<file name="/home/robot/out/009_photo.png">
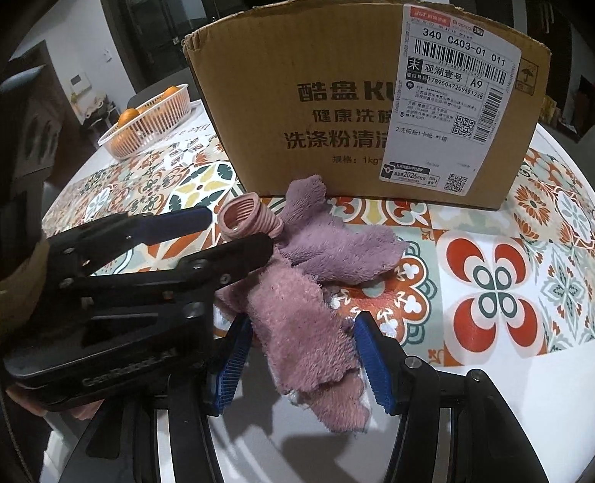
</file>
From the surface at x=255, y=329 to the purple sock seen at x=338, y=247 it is 6.4 centimeters.
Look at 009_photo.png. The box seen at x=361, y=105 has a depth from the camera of 11.9 centimeters.
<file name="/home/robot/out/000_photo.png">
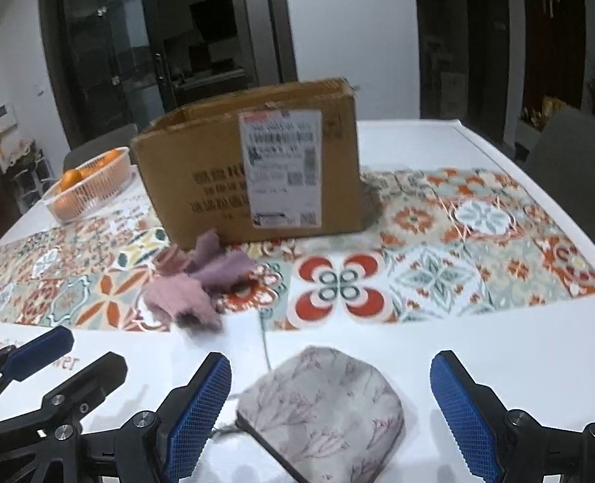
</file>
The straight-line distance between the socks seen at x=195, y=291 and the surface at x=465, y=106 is 373.1 centimeters.
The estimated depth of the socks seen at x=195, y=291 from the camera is 24.8 centimeters.
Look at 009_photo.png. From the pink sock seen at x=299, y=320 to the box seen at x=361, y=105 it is 12.2 centimeters.
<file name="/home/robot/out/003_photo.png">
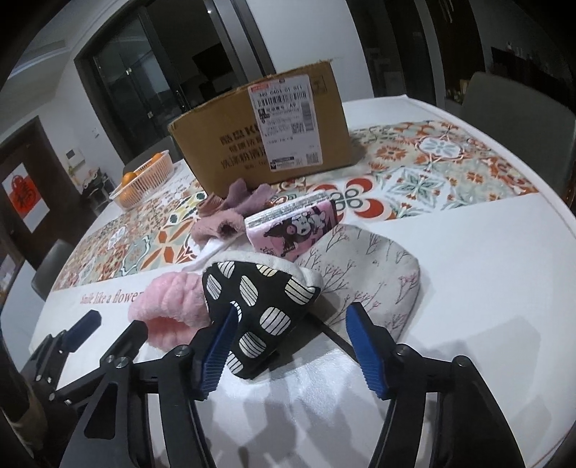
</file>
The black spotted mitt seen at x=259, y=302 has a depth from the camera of 12.2 centimeters.
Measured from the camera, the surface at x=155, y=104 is 128.2 centimeters away.
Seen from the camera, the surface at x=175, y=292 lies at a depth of 14.9 centimeters.
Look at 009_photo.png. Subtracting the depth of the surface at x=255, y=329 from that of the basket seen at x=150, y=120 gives 26.4 centimeters.
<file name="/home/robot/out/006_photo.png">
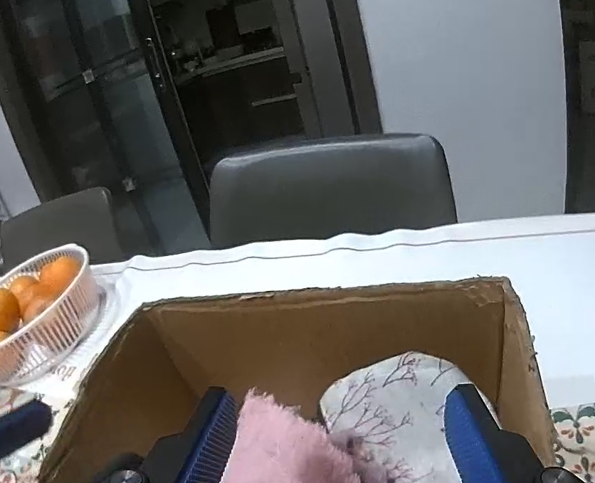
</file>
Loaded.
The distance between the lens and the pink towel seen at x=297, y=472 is 15.5 centimeters.
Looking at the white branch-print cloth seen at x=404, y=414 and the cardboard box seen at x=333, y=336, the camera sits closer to the white branch-print cloth.
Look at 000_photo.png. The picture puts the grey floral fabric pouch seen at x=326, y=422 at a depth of 16.6 centimeters.
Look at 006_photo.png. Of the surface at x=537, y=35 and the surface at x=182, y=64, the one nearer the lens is the surface at x=537, y=35.
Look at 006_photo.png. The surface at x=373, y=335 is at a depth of 24.3 centimeters.
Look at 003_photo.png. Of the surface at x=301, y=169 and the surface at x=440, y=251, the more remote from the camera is the surface at x=301, y=169.
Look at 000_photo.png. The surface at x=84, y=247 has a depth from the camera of 45.0 centimeters.
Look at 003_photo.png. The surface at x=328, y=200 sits 16.5 centimeters from the camera.
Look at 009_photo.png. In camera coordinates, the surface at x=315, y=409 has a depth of 9.5 centimeters.
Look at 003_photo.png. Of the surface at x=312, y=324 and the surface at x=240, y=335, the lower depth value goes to the surface at x=240, y=335.
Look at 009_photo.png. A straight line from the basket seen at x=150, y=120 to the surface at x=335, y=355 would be 52.0 centimeters long.
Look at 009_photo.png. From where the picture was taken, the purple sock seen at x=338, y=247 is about 13.4 centimeters away.
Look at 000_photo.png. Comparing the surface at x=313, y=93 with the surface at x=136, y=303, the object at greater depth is the surface at x=313, y=93.
